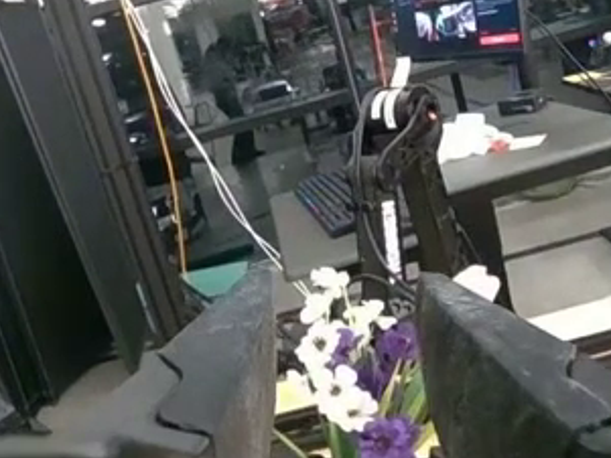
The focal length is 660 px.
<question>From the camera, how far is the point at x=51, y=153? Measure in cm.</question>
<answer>roughly 270.7 cm</answer>
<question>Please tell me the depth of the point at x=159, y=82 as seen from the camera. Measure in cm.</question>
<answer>roughly 343.8 cm</answer>
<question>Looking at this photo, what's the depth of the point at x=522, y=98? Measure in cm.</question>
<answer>roughly 165.1 cm</answer>
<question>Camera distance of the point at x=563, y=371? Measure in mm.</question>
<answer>roughly 71 mm</answer>
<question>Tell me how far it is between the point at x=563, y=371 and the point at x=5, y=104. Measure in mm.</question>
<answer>roughly 3045 mm</answer>
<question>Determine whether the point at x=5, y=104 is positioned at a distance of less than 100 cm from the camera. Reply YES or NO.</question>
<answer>NO</answer>
